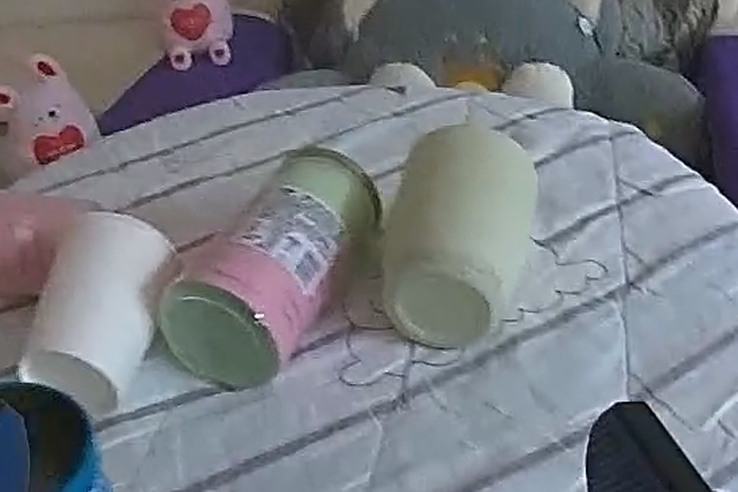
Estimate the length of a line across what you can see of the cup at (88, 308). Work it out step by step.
Real span ~ 5.9 cm
Edges: (41, 292), (153, 332)
Span in pixels = sqrt((153 - 41)**2 + (332 - 292)**2) = 119 px
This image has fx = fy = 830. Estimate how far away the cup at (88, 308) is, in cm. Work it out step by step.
Depth = focal length * real span / span in pixels = 830 * 5.9 / 119 = 41.2 cm
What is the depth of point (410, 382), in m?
0.394
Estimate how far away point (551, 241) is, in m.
0.473
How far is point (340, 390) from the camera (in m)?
0.397
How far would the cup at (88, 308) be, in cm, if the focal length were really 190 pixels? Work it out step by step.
Depth = focal length * real span / span in pixels = 190 * 5.9 / 119 = 9.4 cm
